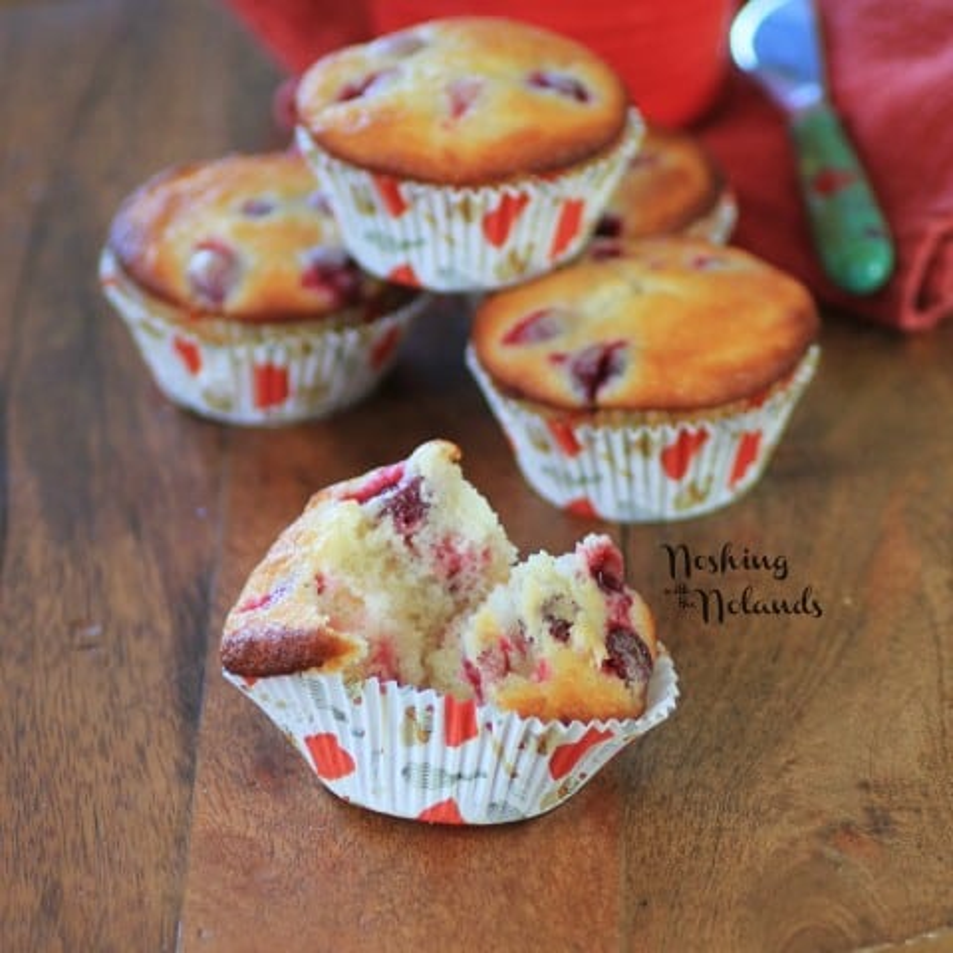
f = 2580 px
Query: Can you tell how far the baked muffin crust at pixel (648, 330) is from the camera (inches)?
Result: 20.9 in from the camera.
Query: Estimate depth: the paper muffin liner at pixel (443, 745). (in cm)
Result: Looks like 45.1 cm.
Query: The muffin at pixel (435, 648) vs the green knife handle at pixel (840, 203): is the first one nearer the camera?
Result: yes
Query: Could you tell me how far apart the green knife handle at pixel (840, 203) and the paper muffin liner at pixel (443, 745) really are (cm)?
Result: About 20.9 cm.
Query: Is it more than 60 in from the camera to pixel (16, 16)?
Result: no
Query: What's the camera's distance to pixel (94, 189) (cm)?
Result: About 67.3 cm.
